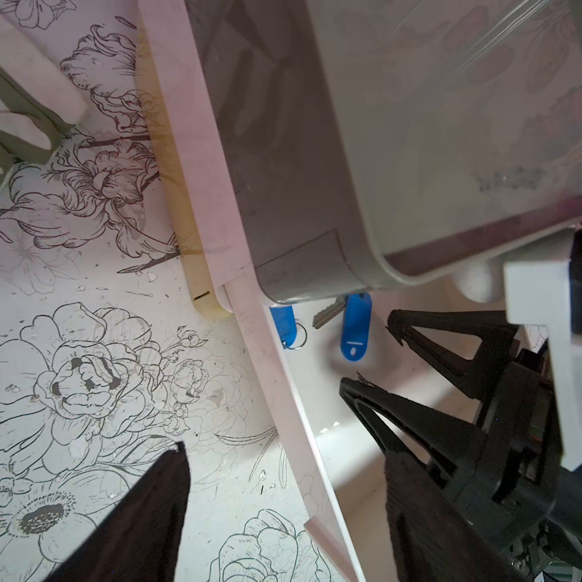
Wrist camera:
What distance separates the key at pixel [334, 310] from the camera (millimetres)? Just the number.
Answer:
296
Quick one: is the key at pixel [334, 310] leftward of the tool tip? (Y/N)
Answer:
N
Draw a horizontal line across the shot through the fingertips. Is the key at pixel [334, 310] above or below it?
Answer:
above
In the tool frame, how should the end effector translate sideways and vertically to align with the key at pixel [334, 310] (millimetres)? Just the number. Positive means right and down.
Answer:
[41, 64]
